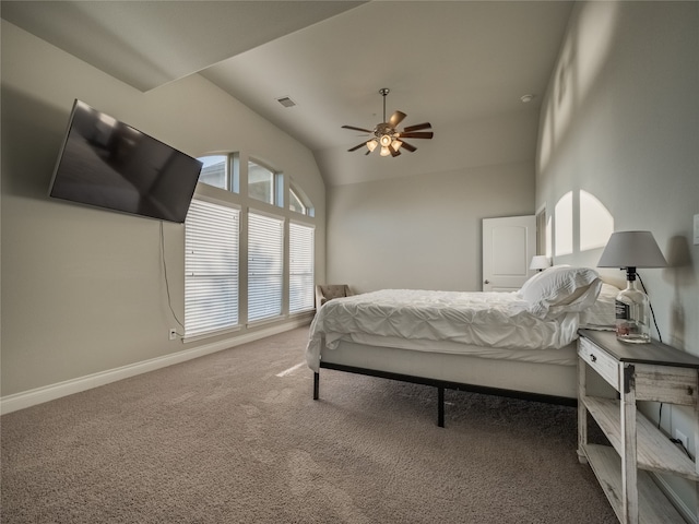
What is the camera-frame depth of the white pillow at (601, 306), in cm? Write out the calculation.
Edges: (604, 282), (598, 329)
Actual span across the line of sight ≈ 29.5 cm
Span in the image = sqrt((604 - 598)^2 + (329 - 282)^2) = 47 px
Focal length ≈ 300 px
Depth = focal length * actual span / span in the image = 300 * 29.5 / 47 = 188.3 cm
